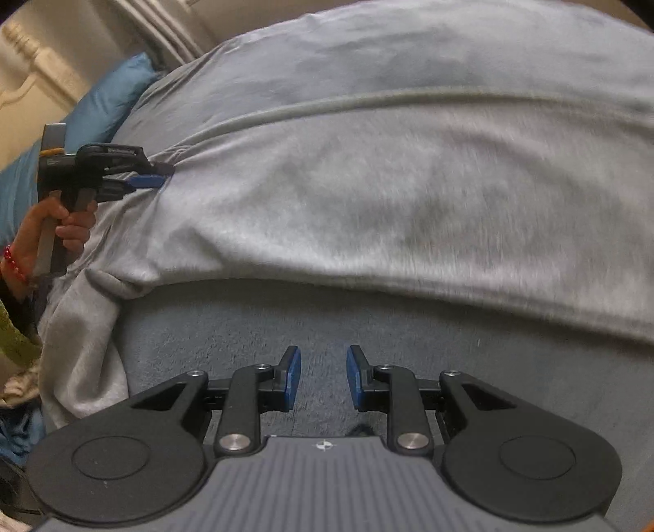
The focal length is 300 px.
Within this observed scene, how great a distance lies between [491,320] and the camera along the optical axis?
6.39 inches

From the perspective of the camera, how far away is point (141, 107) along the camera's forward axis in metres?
0.59

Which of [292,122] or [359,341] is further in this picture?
[292,122]

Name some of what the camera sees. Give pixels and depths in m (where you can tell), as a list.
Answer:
- blue pillow [106,102]: 0.556 m
- blue-grey bed cover [245,339]: 0.217 m
- light grey garment [348,196]: 0.224 m
- cream headboard [53,72]

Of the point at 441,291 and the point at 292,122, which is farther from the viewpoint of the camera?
the point at 292,122

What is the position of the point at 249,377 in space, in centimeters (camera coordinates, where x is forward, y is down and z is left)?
(8.9, 3.0, 2.5)

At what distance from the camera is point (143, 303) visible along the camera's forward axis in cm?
27.4

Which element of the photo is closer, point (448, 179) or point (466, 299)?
point (466, 299)

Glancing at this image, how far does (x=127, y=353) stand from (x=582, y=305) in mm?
386

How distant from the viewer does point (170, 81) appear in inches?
22.19

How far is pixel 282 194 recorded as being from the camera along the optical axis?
9.60 inches

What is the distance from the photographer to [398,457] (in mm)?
56

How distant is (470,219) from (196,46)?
4.823 feet

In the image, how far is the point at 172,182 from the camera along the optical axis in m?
0.33

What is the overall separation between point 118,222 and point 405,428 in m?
0.45

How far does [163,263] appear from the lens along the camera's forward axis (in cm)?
26.8

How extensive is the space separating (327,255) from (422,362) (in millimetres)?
92

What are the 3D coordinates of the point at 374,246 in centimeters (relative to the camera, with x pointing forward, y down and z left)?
(19.9, -2.3, -3.0)
